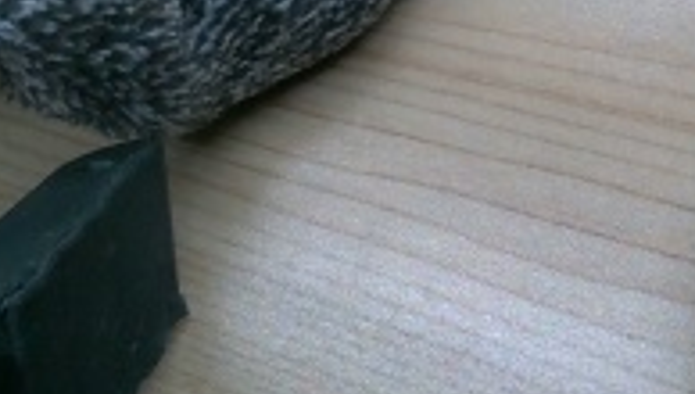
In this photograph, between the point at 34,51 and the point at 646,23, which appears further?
the point at 646,23

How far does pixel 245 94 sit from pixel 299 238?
0.072ft

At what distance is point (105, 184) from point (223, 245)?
0.113ft

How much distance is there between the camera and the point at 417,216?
110 mm

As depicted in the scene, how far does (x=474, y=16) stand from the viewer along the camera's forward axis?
0.123 meters

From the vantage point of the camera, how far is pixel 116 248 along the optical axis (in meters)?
0.078

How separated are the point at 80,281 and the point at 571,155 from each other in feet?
0.231

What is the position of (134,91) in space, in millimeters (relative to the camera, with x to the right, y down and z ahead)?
(-25, -13, 94)

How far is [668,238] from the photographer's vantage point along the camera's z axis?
105mm

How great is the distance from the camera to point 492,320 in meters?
0.103

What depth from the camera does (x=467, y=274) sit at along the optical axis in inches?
4.18

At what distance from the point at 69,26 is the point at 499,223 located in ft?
0.199

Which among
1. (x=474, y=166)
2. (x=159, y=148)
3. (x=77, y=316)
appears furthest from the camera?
(x=474, y=166)

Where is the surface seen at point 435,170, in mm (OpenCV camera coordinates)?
(13, -4, 113)

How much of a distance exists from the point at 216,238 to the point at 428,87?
39mm

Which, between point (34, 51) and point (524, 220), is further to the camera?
point (524, 220)

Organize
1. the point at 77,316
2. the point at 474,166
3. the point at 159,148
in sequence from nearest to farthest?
the point at 77,316, the point at 159,148, the point at 474,166

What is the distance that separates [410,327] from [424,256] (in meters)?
0.010

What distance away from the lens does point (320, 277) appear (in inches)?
4.25

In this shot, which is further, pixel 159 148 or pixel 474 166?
pixel 474 166

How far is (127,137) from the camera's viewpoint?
0.313 ft

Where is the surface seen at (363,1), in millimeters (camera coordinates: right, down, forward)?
(3, -29, 114)

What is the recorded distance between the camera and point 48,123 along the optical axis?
0.122 m
